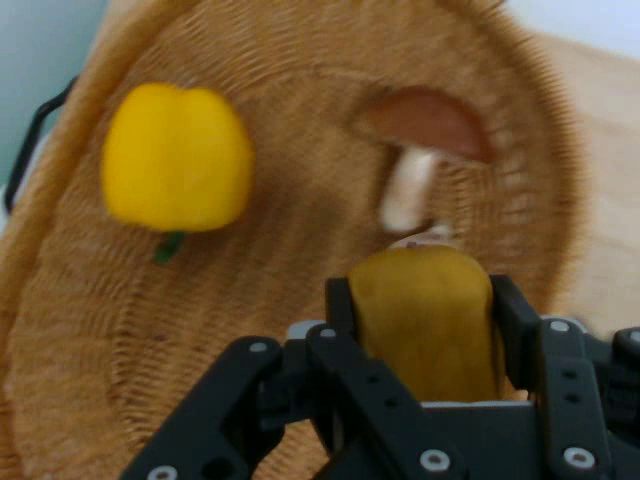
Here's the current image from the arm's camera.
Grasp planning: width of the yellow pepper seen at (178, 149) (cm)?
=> roughly 7.9 centimeters
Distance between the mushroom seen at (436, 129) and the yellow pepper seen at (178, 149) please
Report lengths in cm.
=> About 13.2 centimeters, straight-line.
